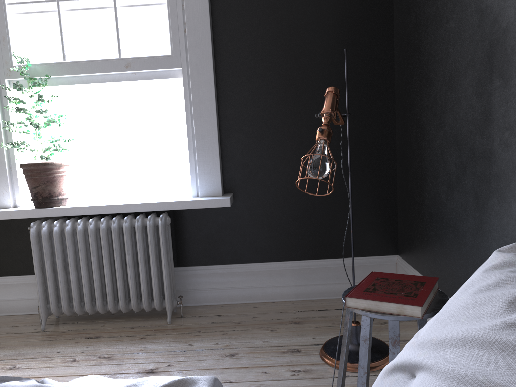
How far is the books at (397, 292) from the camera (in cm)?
172.7
